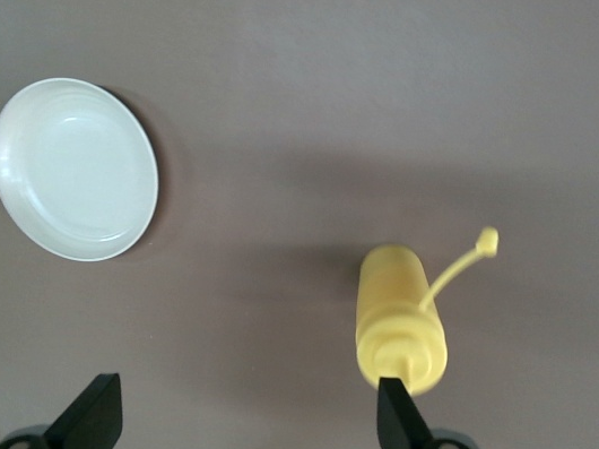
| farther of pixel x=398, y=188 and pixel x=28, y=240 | pixel x=28, y=240 |
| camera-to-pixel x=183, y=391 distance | 54.2 cm |
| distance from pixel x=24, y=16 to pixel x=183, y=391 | 46.4 cm |
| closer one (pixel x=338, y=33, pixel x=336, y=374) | pixel x=338, y=33 |
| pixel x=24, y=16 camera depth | 44.8 cm |
